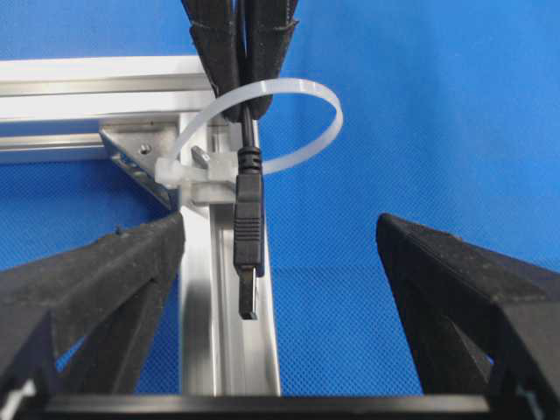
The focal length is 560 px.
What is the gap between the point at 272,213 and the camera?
0.727ft

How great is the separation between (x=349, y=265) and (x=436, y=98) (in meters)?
0.096

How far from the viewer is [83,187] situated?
8.77 inches

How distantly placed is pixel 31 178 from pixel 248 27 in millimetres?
114

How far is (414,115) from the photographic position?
25.0cm

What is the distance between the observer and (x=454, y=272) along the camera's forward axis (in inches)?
3.95

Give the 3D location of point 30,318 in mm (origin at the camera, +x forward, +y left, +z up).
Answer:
(75, 33, -15)

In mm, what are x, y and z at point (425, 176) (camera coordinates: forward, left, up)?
(234, -65, 13)

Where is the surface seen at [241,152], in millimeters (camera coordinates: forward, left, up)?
(166, 9, 16)

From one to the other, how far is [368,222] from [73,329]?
0.153m

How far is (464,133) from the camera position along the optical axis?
247mm

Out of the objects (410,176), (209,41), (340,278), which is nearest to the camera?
(209,41)

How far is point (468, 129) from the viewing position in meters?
0.248

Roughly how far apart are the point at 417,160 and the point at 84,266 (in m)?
0.172

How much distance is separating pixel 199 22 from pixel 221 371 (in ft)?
0.335

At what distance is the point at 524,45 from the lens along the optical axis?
0.908ft

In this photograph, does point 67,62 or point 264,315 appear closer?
point 264,315

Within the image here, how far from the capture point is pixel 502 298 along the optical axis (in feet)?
0.280

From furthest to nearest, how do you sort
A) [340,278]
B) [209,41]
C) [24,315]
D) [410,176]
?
[410,176] → [340,278] → [209,41] → [24,315]

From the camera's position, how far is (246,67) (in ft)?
0.577

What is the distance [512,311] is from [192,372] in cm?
10.4

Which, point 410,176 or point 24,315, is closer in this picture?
point 24,315

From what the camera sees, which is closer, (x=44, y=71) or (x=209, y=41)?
(x=209, y=41)
